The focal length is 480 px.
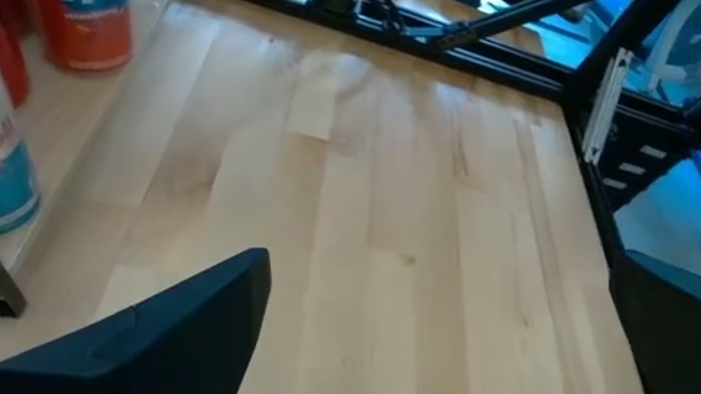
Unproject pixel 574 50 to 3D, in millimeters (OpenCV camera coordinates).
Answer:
(356, -233, 714)

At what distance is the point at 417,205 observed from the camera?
47.1cm

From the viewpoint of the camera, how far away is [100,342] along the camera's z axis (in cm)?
6.6

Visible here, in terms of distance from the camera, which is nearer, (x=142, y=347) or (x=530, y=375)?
(x=142, y=347)

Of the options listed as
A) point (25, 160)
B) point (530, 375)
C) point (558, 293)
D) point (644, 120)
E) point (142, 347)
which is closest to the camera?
point (142, 347)

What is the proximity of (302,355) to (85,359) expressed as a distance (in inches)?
12.25

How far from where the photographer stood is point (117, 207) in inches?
15.05

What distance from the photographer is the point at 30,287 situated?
13.12 inches

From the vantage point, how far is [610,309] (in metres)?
0.470

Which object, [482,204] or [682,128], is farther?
[682,128]

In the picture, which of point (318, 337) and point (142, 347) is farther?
point (318, 337)

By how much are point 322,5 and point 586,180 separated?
39.9cm

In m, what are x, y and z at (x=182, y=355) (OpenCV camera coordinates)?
(-0.025, 0.024, 0.074)

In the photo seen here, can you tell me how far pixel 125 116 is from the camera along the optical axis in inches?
17.00

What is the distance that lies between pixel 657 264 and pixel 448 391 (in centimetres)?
31.6

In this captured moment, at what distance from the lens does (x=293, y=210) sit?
42.7cm

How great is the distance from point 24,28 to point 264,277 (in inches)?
15.52

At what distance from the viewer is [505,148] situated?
0.564 m

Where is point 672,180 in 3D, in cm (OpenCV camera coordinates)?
(154.8, -7.6, 212.5)

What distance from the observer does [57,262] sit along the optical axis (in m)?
0.347

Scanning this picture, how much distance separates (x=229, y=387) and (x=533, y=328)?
0.399 metres

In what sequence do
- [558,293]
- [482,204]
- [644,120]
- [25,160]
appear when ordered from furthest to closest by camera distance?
[644,120], [482,204], [558,293], [25,160]

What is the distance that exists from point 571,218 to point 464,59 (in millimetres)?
250
